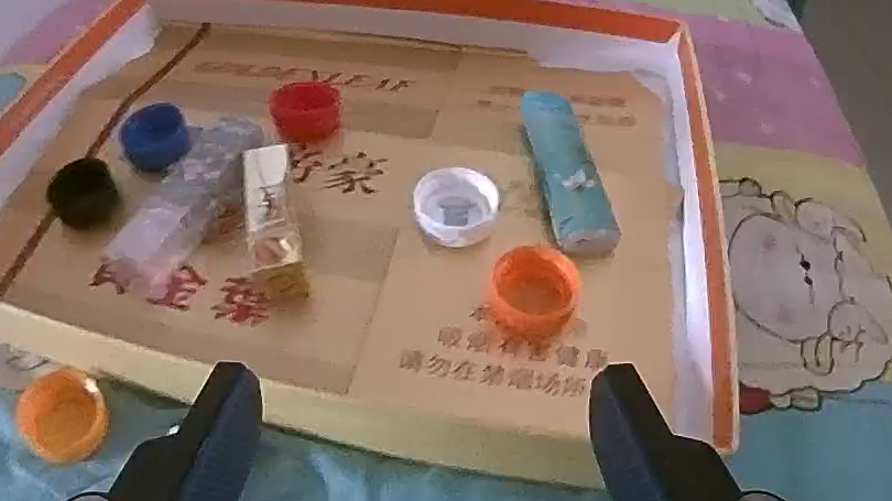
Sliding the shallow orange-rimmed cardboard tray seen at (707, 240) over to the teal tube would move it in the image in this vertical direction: up.
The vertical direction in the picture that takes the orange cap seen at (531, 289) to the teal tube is up.
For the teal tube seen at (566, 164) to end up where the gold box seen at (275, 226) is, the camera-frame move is 10.5 centimeters left, 2.3 centimeters down and 2.9 centimeters back.
